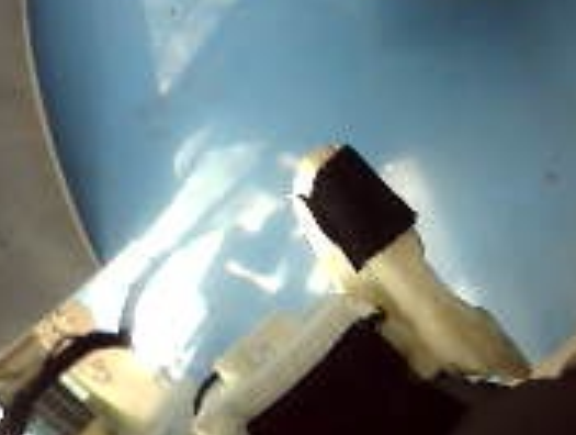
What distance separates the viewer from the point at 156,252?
0.182 meters

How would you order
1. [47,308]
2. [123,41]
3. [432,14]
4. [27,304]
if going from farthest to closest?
1. [47,308]
2. [27,304]
3. [123,41]
4. [432,14]

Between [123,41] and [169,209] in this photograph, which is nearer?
[123,41]

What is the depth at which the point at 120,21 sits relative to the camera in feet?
0.278

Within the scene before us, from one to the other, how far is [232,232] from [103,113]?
0.375 feet

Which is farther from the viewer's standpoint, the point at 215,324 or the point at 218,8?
the point at 215,324

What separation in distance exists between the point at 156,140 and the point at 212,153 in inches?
1.47

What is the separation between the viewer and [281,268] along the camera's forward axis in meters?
0.157

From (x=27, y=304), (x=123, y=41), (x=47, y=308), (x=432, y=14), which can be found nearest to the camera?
(x=432, y=14)

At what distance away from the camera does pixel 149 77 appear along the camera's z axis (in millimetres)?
102

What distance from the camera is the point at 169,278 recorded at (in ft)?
0.648

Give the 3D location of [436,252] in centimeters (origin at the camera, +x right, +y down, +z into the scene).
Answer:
(7.8, 2.1, 12.9)

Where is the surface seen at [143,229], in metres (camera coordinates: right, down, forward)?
(-0.107, 0.014, 0.171)

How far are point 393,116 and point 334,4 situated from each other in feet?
0.165

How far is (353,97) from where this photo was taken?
0.094 meters

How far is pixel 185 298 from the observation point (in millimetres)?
208

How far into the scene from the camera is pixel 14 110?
4.07 inches

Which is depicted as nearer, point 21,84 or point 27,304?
point 21,84

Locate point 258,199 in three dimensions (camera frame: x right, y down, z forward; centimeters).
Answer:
(-1.5, -0.9, 13.2)

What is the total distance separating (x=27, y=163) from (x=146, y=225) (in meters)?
0.118

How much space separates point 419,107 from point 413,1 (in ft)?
0.135

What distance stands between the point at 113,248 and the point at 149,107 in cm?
15.5

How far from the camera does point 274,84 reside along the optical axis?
0.315 ft
